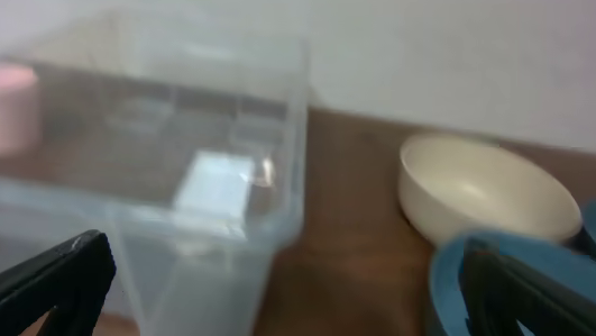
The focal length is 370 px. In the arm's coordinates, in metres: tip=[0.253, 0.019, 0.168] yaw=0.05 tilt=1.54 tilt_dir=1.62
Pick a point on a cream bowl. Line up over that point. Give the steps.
Cream bowl: pixel (486, 196)
Spot straight below the gripper: below the image
Gap right in the image ≈ 0.261 m
Gap up in the image ≈ 0.289 m
Image right, in the arm's axes = (cos(yaw), sin(yaw)) = (cos(0.05), sin(0.05)) = (0.999, 0.050)
Image up, in the arm's axes = (-sin(yaw), cos(yaw)) = (-0.050, 0.999)
Move = gap right · image right + gap up · image up = 0.261 · (0.999, 0.050) + 0.289 · (-0.050, 0.999) = (0.246, 0.302) m
Target = tip + move = (0.253, 0.019) + (0.246, 0.302) = (0.499, 0.321) m
Distance to move = √(0.246² + 0.302²) = 0.390 m
Lined up before moving (within 0.02 m)? 0.390 ≥ 0.02, so no
